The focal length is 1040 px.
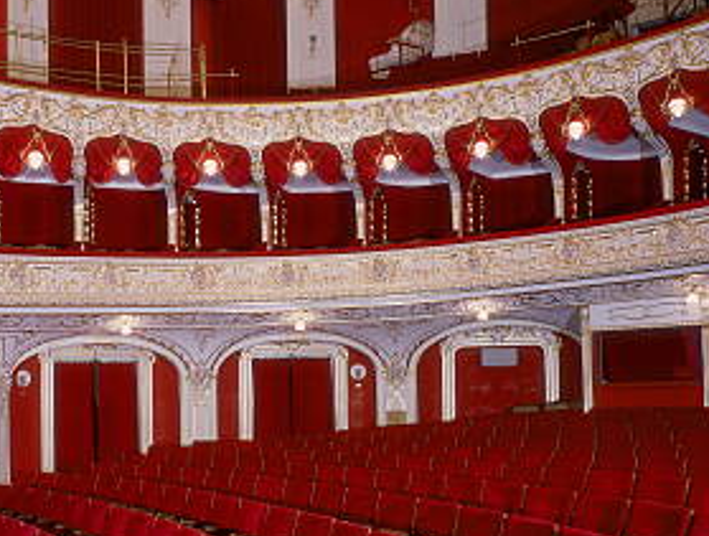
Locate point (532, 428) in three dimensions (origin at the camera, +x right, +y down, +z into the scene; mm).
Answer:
(1550, 1410, 9581)

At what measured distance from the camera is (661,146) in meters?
12.0

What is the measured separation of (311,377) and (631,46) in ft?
19.0

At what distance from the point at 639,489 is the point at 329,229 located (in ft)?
29.2

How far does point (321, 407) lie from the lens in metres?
13.9

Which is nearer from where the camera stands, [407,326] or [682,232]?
[682,232]

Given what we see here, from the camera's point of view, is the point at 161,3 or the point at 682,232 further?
the point at 161,3

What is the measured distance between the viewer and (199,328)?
1289 centimetres

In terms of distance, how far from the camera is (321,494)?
606 centimetres

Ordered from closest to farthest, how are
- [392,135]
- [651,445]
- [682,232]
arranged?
[651,445]
[682,232]
[392,135]

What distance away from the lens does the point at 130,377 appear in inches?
503

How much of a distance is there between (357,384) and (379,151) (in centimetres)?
324

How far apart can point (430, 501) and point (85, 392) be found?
811 centimetres

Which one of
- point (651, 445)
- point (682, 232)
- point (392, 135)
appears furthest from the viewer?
point (392, 135)

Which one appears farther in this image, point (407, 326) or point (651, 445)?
point (407, 326)

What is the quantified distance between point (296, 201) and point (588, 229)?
13.7ft

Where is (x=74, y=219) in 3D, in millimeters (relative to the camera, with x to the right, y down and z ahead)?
(-3331, -574, 12138)

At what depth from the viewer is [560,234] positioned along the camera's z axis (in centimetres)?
1153

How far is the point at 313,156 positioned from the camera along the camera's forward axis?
12.7 metres

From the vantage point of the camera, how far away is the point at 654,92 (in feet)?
35.3

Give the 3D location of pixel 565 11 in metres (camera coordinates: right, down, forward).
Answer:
(2.67, -3.30, 13.64)

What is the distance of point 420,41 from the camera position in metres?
14.6

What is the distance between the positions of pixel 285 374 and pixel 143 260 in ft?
9.36
